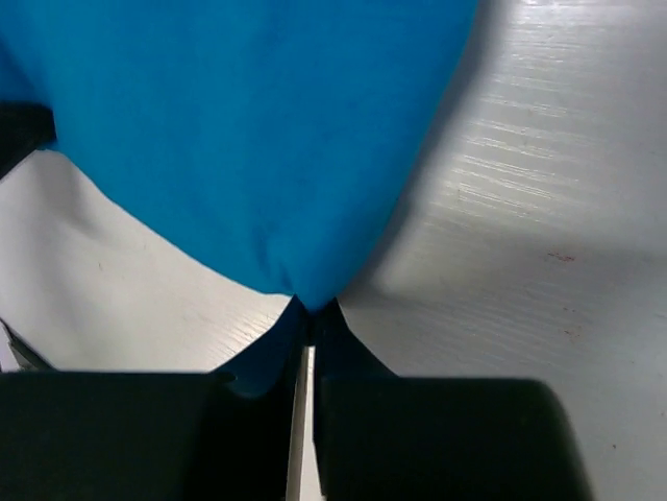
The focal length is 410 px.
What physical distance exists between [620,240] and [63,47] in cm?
21.3

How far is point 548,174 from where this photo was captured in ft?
0.30

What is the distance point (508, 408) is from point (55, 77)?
0.747 feet

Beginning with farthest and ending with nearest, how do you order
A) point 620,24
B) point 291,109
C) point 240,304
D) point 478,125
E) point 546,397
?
point 240,304
point 291,109
point 478,125
point 620,24
point 546,397

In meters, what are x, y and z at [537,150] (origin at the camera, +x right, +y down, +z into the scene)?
(0.045, -0.024, 0.091)

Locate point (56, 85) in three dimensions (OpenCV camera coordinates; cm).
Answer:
(-12.8, -7.9, 18.6)

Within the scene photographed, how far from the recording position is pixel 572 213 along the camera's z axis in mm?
92

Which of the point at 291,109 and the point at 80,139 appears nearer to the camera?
the point at 291,109

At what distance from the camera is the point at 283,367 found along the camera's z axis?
8.0 cm

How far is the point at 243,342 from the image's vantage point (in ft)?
0.65

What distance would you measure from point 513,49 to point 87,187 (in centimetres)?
22.4

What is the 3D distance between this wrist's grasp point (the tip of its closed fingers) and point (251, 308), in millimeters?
45

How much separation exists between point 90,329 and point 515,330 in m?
0.33

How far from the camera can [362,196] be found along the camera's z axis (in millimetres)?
116

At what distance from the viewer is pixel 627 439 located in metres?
0.11

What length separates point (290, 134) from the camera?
12.0 cm

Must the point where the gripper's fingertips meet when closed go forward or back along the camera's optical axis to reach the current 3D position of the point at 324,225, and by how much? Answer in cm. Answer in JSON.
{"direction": "back", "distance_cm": 2.4}

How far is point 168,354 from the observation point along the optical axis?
257mm

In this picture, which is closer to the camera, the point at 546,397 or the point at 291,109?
the point at 546,397

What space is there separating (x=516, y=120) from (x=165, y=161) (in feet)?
0.42

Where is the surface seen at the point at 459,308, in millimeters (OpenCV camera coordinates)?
(37, 15, 119)

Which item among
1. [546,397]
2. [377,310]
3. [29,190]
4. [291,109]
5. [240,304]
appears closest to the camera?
[546,397]

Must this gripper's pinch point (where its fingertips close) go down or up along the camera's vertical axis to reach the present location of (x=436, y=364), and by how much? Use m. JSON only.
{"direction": "down", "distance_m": 0.019}

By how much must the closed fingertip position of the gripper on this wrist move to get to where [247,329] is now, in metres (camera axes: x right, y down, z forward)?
(-0.034, 0.017, 0.041)

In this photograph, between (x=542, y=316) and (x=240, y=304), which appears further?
(x=240, y=304)

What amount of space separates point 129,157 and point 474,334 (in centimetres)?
15.4

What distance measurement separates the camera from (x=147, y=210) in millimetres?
182
